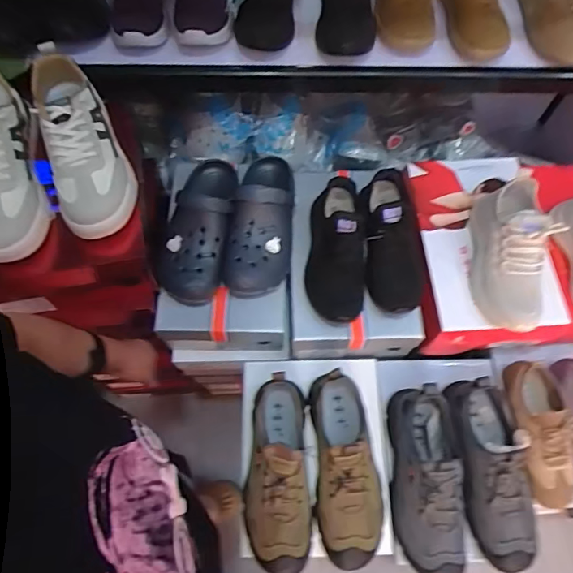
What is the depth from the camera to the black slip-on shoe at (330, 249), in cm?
75.3
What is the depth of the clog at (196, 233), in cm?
78.3
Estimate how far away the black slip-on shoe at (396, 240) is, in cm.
76.3
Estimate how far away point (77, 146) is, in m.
0.626
